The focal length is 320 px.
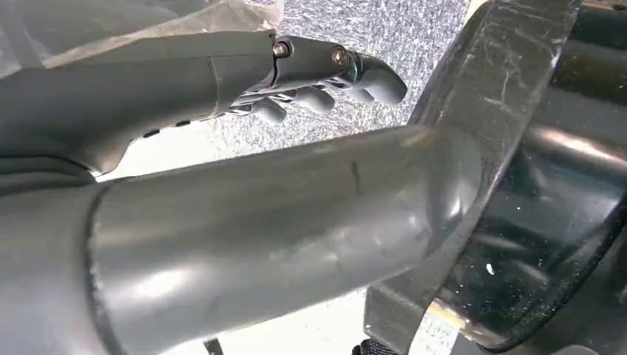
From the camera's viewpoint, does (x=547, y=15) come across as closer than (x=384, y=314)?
Yes

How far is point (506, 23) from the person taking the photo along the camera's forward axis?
0.080m

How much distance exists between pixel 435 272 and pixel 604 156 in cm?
5.0

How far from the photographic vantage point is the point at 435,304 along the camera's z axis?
106 millimetres

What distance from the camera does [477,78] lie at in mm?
77

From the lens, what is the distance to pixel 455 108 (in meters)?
0.079

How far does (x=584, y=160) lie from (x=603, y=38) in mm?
34

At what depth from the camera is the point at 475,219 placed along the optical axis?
8.0 cm

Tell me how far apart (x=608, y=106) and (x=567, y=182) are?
20mm

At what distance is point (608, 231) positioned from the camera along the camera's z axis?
72 mm

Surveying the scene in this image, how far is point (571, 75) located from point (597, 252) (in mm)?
43

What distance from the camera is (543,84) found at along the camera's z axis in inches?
2.86

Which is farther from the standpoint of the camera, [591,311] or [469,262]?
[469,262]

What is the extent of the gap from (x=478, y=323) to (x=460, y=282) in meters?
0.019

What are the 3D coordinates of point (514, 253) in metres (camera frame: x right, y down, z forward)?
(0.051, 0.019, 0.082)

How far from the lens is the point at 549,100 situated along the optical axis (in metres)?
0.075

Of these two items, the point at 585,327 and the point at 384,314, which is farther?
the point at 384,314

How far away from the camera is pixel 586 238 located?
74 millimetres

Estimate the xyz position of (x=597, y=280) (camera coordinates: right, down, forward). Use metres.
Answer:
(0.062, 0.023, 0.069)

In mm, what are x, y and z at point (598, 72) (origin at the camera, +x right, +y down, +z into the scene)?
(68, -26, 76)
